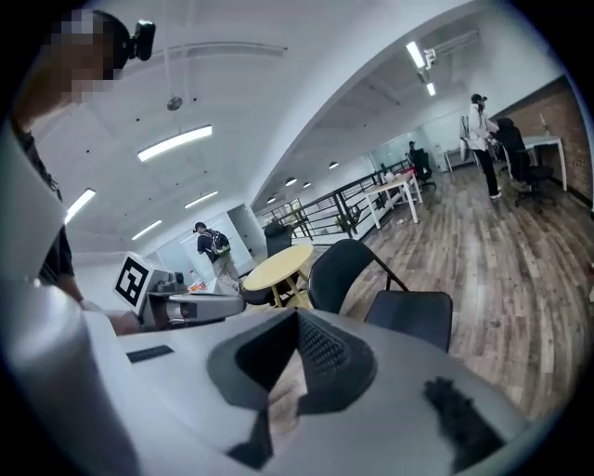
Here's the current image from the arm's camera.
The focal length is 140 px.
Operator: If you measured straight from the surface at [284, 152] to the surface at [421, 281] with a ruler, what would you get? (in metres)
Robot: 2.99 metres
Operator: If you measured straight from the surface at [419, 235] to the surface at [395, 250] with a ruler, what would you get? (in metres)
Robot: 0.45 metres
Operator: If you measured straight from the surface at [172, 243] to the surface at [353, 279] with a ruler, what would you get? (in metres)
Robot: 6.09 metres
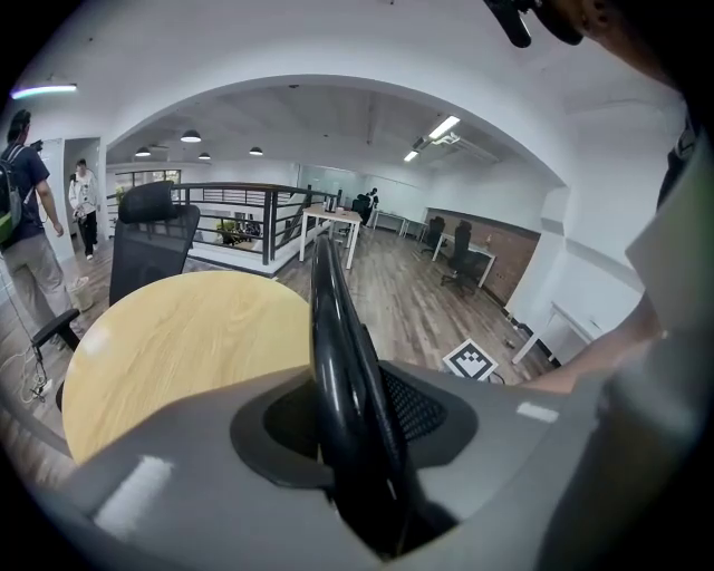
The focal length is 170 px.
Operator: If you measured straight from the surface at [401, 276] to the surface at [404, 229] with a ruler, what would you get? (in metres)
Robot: 3.61 metres
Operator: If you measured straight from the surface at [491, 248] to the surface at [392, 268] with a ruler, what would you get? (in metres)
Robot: 2.24 metres
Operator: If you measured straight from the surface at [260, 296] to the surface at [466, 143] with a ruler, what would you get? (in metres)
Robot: 4.43 metres
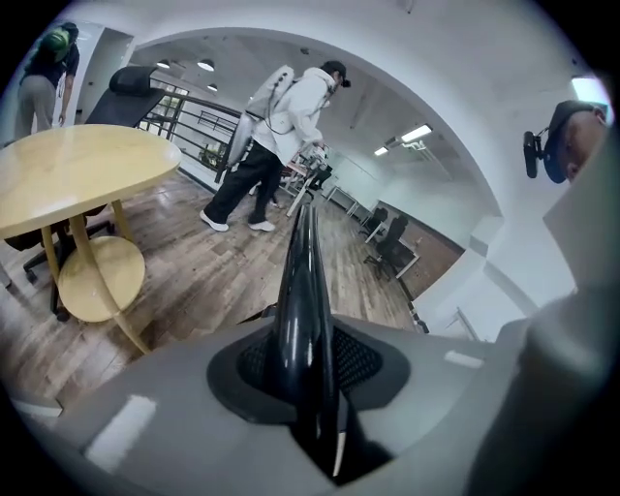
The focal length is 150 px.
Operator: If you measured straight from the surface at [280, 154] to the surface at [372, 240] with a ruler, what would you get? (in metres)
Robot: 4.39 metres
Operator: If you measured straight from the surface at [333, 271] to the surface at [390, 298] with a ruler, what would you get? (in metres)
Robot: 1.21 metres
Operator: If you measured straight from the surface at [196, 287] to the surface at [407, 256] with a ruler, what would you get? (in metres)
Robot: 3.50 metres
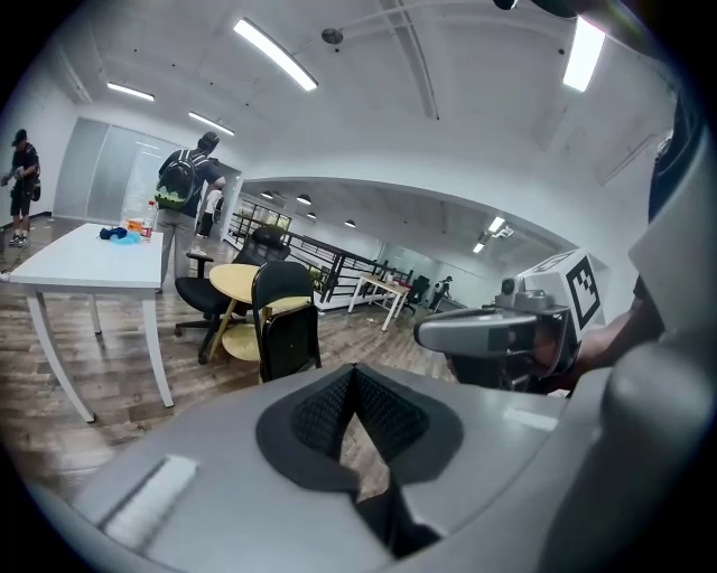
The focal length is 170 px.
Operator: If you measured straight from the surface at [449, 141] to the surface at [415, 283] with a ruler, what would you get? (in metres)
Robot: 3.62 metres
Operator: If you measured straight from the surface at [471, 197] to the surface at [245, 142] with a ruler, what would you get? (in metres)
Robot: 5.74 metres
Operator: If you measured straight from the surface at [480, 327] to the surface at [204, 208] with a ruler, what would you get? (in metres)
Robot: 6.08 metres
